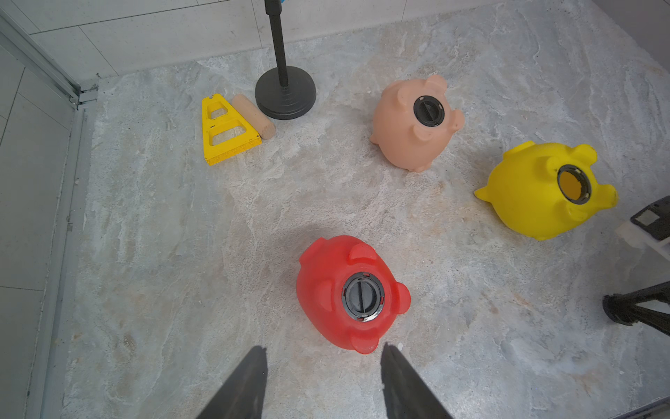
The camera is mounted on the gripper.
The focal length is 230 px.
Input: What is the depth value of point (428, 244)? Roughly is fine.
Output: 34 cm, roughly.
Input: Is point (88, 329) or is point (199, 110) the farther one from the camera?
Output: The farther one is point (199, 110).
Input: does point (197, 252) sit further than 50 cm away from the lens
True or false?
Output: false
Input: Quick one: depth of point (99, 246)? Roughly is fine.
Output: Depth: 34 cm.
Input: What is the distance between point (580, 118) and point (88, 329), measured point to point? Roughly is fine.
Output: approx 83 cm
